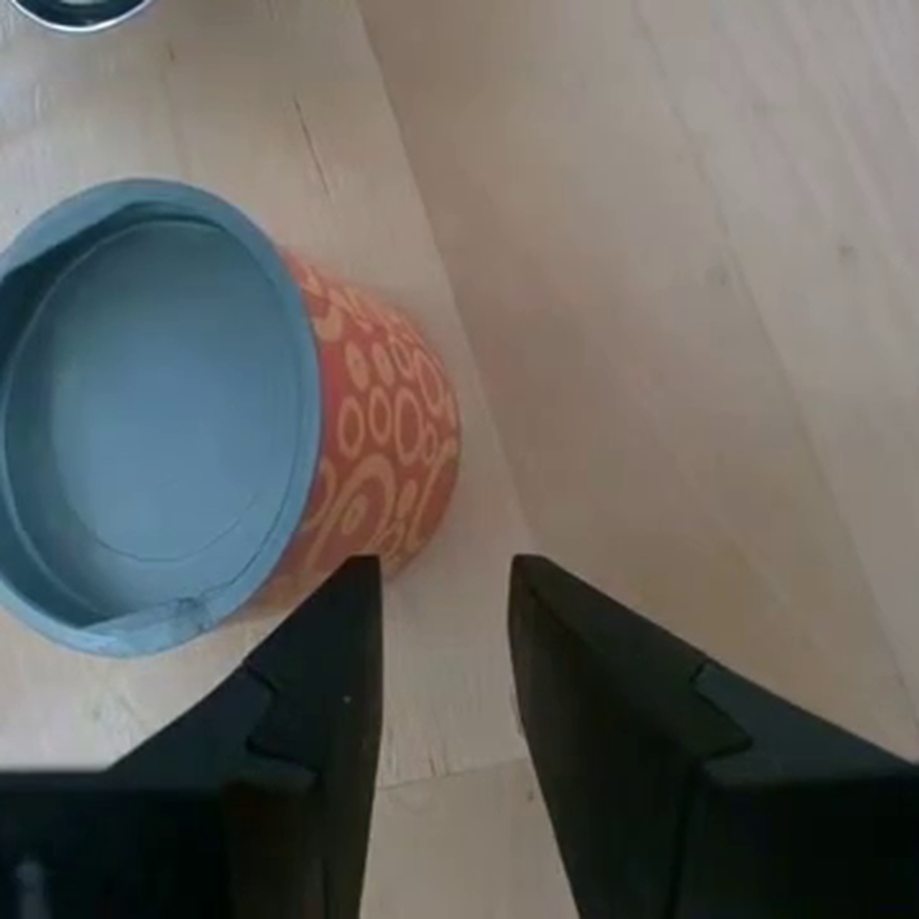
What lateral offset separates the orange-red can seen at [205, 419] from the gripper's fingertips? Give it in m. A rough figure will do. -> 0.03 meters left, more or less.
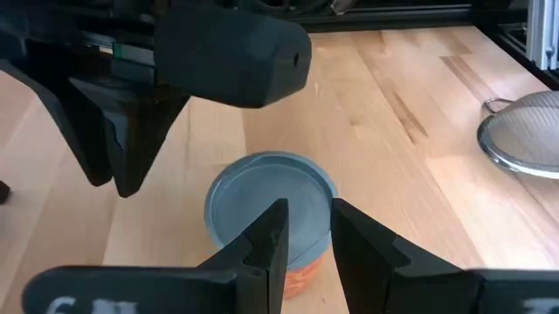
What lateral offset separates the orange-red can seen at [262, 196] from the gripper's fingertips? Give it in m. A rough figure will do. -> 0.02 meters left, more or less.
